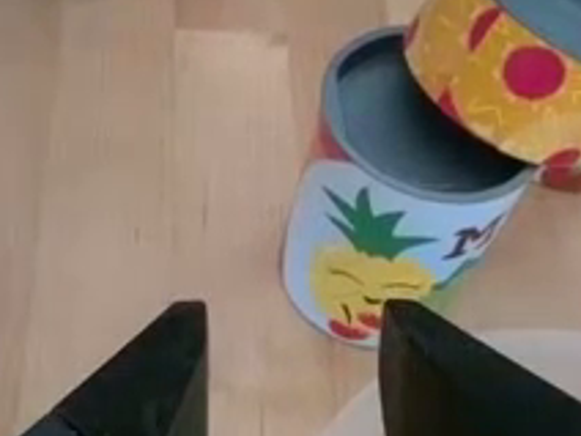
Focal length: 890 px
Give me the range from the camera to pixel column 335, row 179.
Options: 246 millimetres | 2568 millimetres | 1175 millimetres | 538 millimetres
246 millimetres
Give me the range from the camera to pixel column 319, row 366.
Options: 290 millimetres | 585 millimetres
290 millimetres
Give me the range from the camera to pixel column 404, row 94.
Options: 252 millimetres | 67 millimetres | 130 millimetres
252 millimetres
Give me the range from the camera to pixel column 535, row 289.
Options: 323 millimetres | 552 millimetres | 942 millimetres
323 millimetres
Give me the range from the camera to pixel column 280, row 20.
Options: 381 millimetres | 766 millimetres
381 millimetres
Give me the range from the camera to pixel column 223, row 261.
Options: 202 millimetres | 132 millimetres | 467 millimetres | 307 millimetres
307 millimetres
